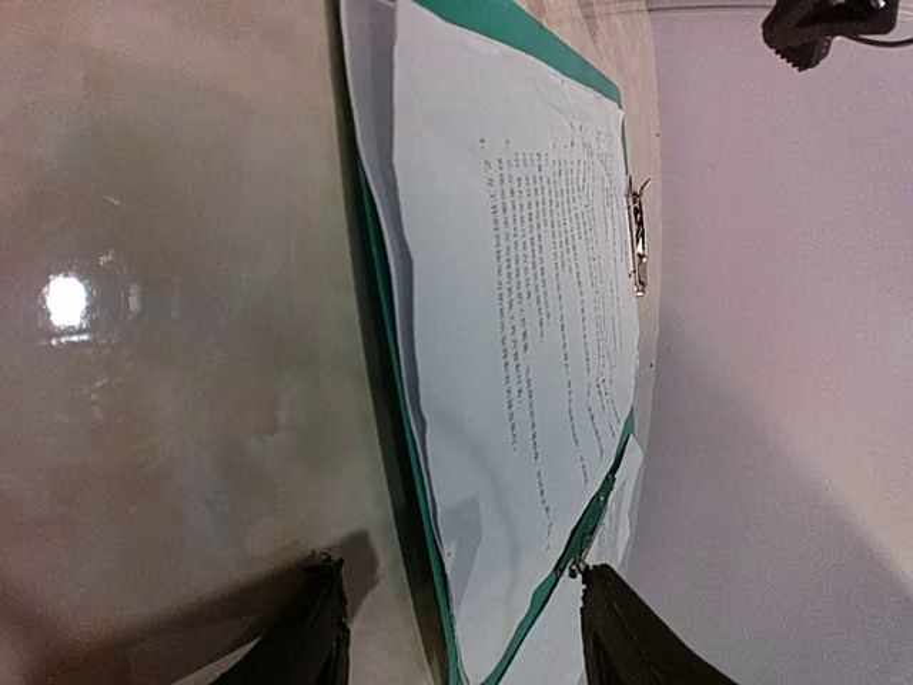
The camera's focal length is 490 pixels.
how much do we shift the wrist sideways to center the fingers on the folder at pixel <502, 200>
Should be 0.013 m to the right.
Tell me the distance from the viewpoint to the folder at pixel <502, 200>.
Maybe 0.150 m.
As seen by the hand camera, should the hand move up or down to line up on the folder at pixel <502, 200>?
Needs to go up.
